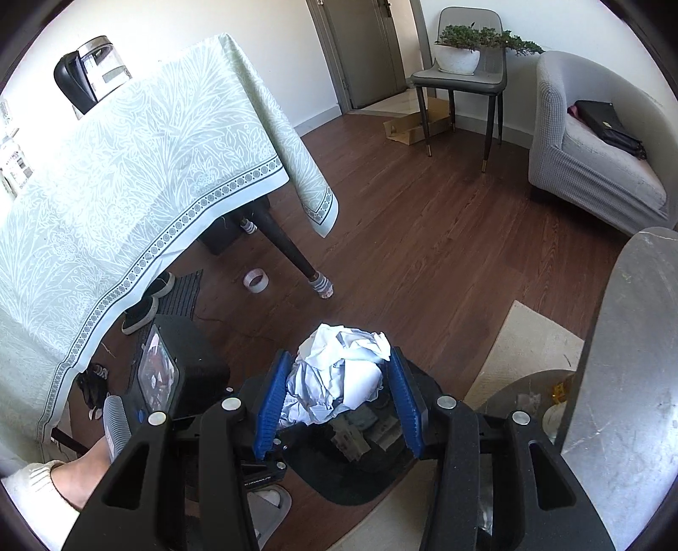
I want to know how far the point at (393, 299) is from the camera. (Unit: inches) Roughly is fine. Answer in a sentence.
The depth of the point at (393, 299) is 29 inches.
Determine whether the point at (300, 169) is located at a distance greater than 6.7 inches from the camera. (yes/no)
Yes.
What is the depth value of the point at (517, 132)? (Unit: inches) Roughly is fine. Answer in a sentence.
The camera depth at the point at (517, 132) is 40 inches.
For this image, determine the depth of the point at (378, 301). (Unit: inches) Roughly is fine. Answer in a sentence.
Looking through the camera, the point at (378, 301) is about 29 inches away.
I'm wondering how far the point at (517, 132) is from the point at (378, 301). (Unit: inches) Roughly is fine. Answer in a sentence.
The point at (378, 301) and the point at (517, 132) are 51 inches apart.
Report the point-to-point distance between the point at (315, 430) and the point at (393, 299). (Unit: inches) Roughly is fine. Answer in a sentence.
The distance of the point at (315, 430) from the point at (393, 299) is about 16 inches.
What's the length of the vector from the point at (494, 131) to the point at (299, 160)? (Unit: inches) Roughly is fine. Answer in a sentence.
The point at (494, 131) and the point at (299, 160) are 55 inches apart.
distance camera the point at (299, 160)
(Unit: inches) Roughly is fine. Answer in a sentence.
The distance between the lens and the point at (299, 160) is 16 inches.
